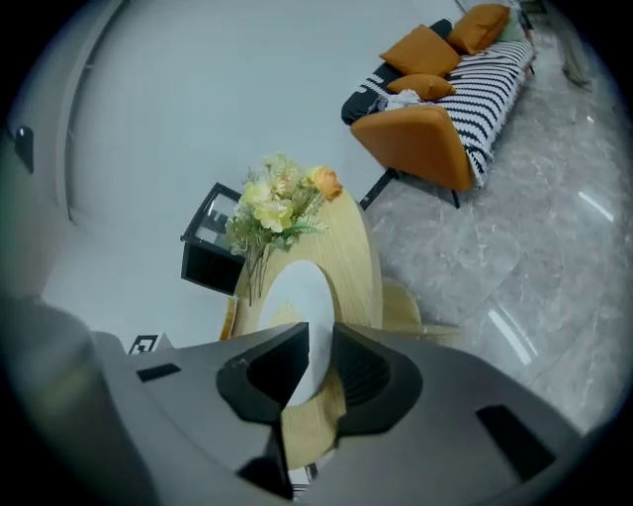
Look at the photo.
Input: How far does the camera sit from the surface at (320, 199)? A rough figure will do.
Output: 21 centimetres.
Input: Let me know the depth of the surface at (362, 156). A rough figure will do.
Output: 91 centimetres.
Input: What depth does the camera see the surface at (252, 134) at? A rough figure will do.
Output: 69 centimetres.
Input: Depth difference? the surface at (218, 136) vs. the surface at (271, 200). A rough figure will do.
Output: 44 centimetres.
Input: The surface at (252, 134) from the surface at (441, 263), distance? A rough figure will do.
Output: 122 centimetres.
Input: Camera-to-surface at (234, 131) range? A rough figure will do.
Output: 66 centimetres.
